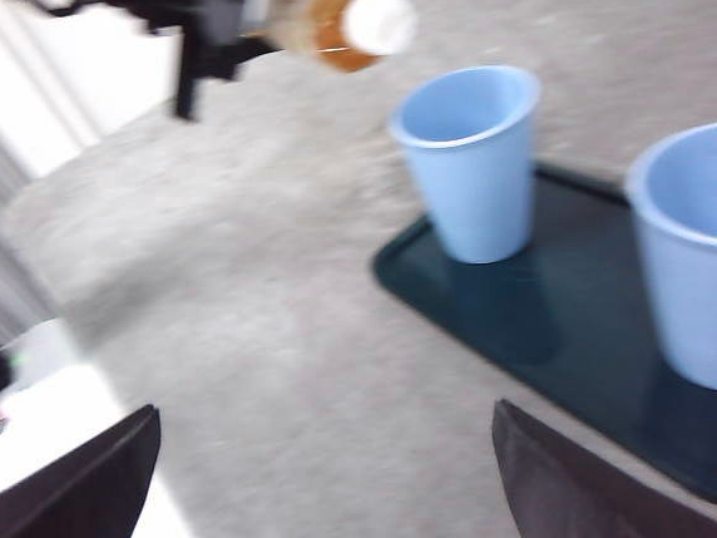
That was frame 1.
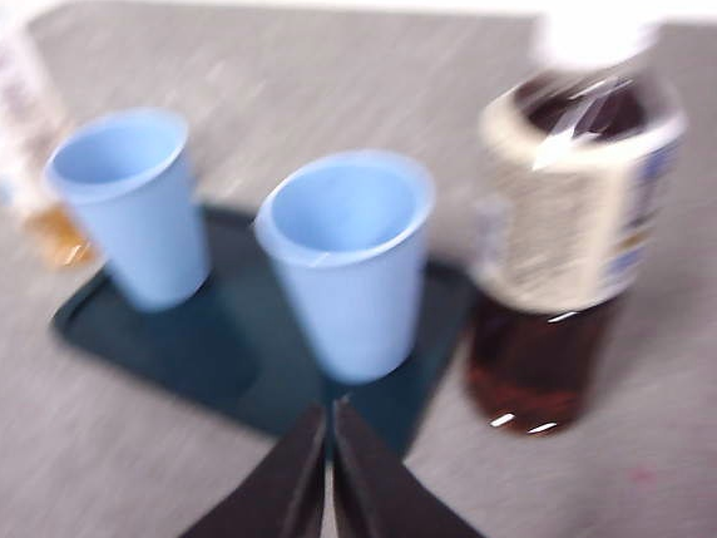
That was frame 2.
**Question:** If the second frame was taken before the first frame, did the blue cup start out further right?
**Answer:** No

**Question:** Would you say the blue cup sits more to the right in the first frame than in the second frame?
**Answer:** Yes

